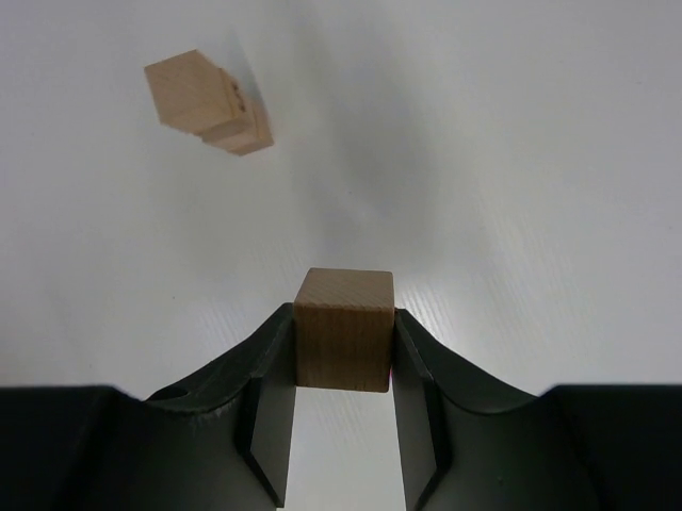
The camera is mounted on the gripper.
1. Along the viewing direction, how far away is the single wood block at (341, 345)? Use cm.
I'd estimate 12.7 centimetres.
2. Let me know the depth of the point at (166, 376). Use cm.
It's roughly 35.5 centimetres from the lens.
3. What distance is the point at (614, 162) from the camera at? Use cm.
Estimated at 30.8 centimetres.
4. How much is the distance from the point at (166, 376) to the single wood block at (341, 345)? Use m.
Just about 0.285 metres.
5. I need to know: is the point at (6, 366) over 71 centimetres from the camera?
nope
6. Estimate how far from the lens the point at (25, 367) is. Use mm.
Approximately 364 millimetres.
